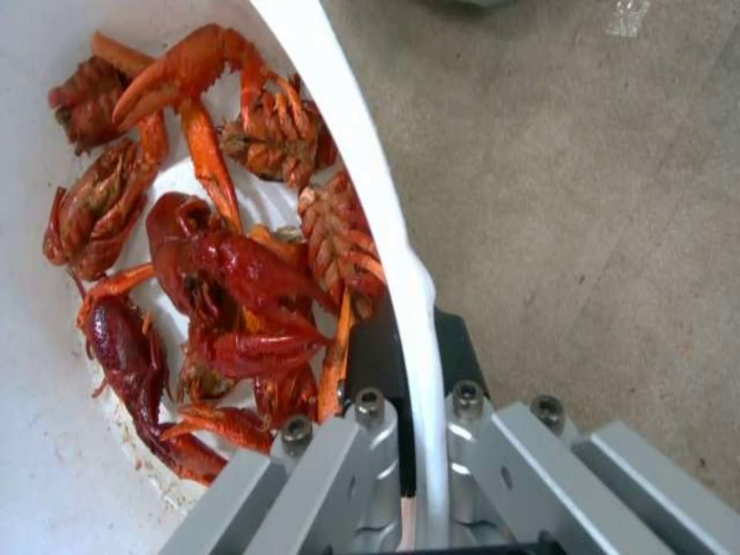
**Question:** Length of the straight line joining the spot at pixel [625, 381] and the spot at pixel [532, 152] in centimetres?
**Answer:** 33.0 cm

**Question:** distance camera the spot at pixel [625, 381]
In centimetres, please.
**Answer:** 62.7 cm

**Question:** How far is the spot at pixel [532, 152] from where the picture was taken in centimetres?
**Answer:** 65.2 cm

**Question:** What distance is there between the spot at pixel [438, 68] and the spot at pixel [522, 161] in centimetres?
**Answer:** 20.0 cm

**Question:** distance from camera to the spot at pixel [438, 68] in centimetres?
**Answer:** 69.6 cm

